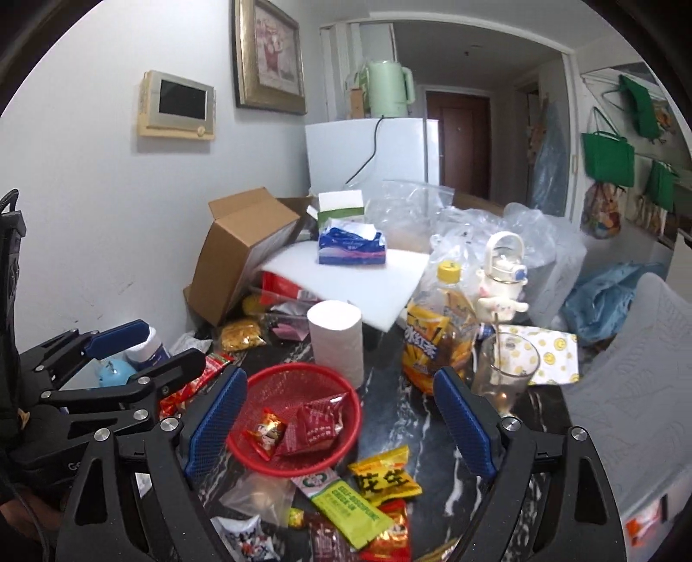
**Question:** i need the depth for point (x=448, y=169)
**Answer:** Point (x=448, y=169) sits about 3.181 m away.

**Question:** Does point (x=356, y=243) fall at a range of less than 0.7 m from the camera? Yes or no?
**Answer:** Yes.

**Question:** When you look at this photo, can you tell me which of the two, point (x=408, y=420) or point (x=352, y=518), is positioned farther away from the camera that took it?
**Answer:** Looks like point (x=408, y=420).

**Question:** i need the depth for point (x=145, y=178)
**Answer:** 0.381 m.

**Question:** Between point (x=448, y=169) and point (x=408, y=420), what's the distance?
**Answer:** Roughly 3.698 m in a straight line.

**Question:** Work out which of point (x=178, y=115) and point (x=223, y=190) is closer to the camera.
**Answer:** Closer: point (x=178, y=115)

